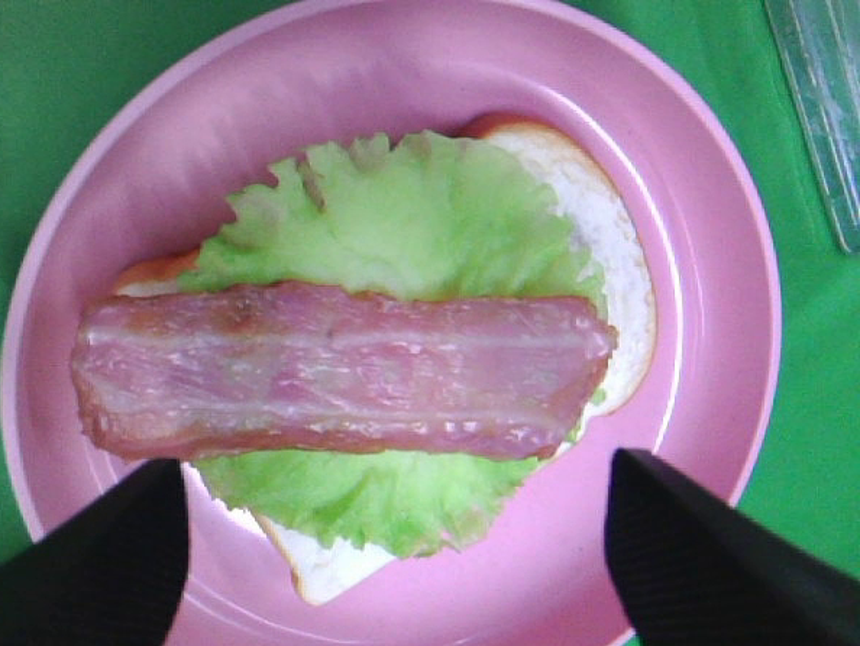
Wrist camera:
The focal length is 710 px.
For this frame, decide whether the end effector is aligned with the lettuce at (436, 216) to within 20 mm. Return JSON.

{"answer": false}

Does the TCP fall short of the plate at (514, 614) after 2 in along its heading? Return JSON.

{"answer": true}

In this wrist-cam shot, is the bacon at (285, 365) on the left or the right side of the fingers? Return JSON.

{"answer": "left"}

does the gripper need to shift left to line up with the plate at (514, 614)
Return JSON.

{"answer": false}

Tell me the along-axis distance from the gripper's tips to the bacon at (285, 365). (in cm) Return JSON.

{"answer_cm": 5.9}

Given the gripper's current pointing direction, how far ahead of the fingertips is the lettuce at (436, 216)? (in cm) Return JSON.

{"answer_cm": 7.7}

